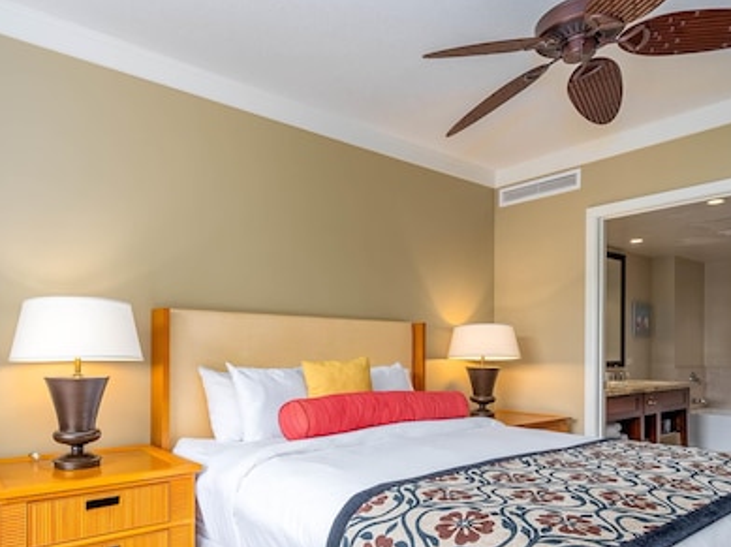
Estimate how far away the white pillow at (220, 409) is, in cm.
269.5
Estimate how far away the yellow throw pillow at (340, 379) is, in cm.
288.1
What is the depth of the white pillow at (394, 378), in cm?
325.8
